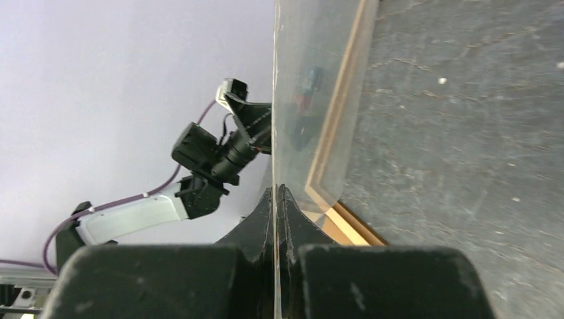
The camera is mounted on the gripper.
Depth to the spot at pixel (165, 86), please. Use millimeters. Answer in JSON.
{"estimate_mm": 736}

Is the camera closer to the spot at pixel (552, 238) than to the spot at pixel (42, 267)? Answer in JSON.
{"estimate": true}

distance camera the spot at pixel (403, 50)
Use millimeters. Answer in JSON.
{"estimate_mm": 352}

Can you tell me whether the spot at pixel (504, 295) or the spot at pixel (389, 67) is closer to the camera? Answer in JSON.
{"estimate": "spot at pixel (504, 295)"}

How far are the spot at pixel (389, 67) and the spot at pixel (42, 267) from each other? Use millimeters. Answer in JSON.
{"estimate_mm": 1098}

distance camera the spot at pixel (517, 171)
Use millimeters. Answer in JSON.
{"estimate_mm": 209}

